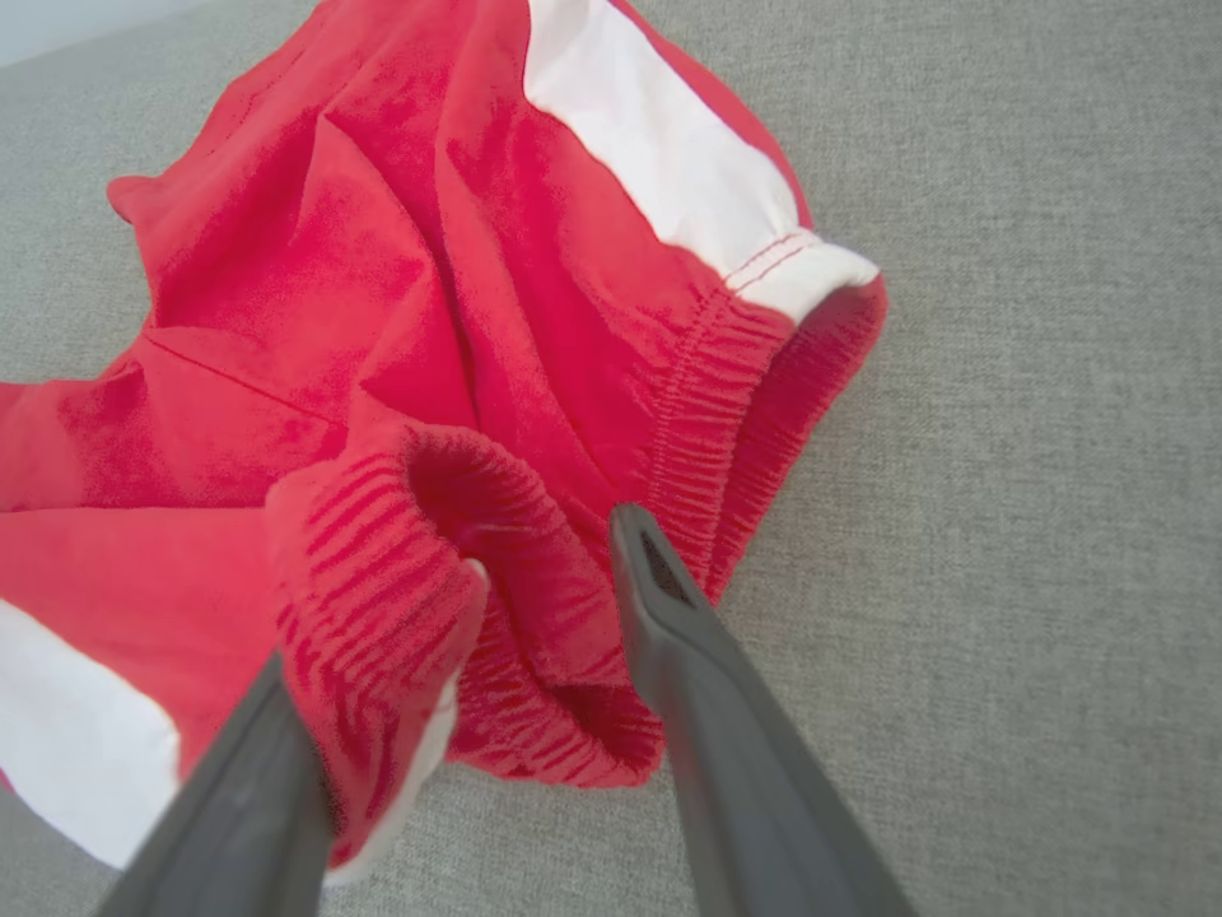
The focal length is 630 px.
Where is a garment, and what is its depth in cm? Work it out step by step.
Location: (511, 320)
Endpoints: (45, 817), (747, 112)
Size in the image = √((747 - 45)² + (817 - 112)²) = 995 px
Physical size ≈ 22.7 cm
Distance = focal length × physical size / size in the image = 630 × 22.7 / 995 = 14.4 cm
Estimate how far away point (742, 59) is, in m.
0.173
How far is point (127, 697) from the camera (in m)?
0.133
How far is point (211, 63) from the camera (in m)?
0.262
